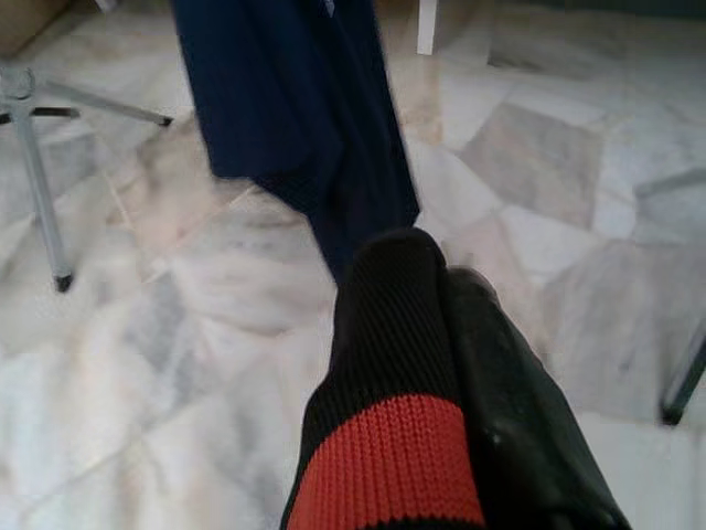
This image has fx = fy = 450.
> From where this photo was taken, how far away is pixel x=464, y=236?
0.830 metres
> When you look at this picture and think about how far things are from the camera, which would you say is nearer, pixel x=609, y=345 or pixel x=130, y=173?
pixel x=609, y=345
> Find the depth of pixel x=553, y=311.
0.750 metres
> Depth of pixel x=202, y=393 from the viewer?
0.736 metres
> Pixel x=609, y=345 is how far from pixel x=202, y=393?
0.669 metres
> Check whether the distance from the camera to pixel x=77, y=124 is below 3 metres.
yep
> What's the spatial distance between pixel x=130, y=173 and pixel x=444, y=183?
0.687 metres
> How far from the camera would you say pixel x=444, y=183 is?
0.891 metres
